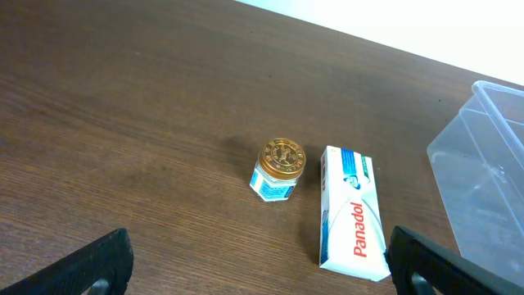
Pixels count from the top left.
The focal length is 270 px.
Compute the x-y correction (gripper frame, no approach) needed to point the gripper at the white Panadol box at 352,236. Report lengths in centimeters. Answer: right: 7.3 centimetres / down: 8.8 centimetres
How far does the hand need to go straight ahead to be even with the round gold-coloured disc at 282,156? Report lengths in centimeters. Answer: 12.8 centimetres
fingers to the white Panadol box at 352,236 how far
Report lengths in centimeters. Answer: 14.7 centimetres
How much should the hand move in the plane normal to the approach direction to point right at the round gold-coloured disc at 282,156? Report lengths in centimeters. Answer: right: 1.7 centimetres / down: 3.3 centimetres
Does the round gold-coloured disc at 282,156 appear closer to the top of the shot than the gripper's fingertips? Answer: yes
